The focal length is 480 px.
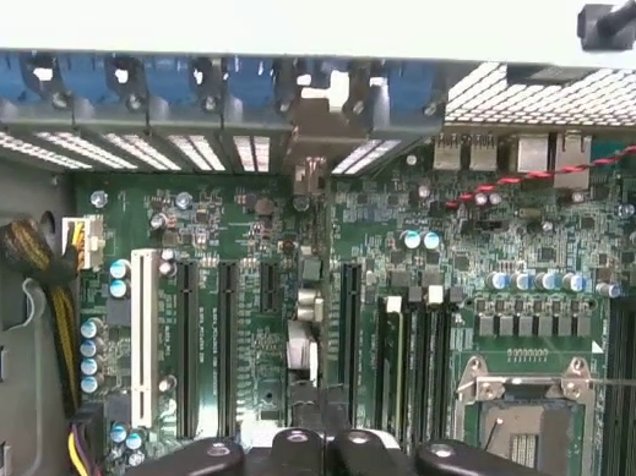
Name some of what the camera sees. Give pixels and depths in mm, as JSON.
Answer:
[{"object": "green motherboard", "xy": [255, 326], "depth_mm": 241}, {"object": "bare CPU socket", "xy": [518, 420], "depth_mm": 254}]

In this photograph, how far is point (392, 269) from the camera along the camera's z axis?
0.248 metres

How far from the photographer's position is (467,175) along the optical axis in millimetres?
249

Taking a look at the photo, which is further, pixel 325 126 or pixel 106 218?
pixel 106 218

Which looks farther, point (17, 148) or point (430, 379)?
point (430, 379)

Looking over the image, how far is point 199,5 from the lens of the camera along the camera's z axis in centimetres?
9.1

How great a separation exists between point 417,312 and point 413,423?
59mm

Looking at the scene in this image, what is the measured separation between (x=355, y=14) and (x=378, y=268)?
166 millimetres

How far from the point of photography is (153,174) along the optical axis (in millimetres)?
236

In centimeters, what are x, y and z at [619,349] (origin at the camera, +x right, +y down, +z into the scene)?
(15.8, 5.9, 25.8)

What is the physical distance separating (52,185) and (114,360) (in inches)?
3.54

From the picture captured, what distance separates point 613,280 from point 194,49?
253 mm

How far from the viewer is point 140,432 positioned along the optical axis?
0.232 metres

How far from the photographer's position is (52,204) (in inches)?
8.62

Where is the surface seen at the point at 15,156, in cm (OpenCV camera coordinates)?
(-11.3, -3.1, 17.5)

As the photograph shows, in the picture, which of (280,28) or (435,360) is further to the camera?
(435,360)

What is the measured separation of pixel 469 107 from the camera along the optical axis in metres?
0.191

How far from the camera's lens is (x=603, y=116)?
20.3 cm
